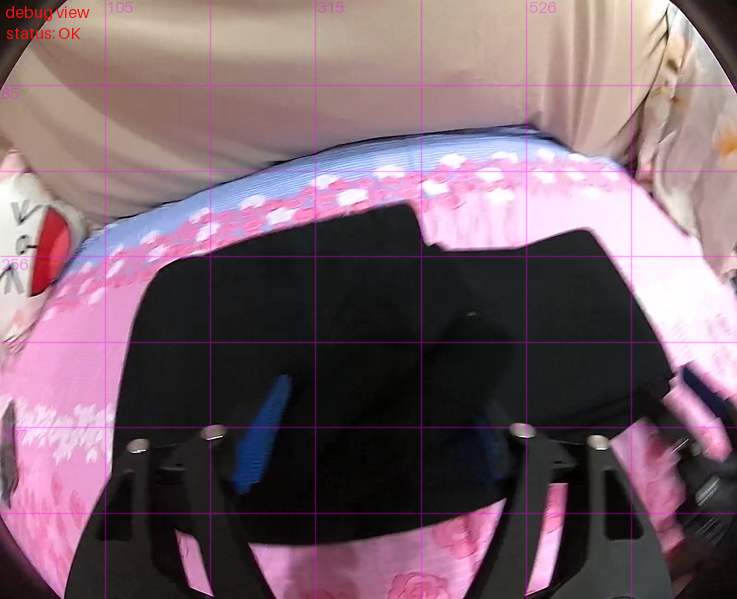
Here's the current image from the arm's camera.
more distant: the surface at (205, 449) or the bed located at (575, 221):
The bed located at (575, 221)
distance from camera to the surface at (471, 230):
27 centimeters
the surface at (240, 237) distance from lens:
30 centimeters
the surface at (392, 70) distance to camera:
26 centimeters
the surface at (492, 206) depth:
29 centimeters
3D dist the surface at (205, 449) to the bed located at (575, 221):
39 centimeters
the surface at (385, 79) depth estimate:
27 centimeters
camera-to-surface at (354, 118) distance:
34 centimeters
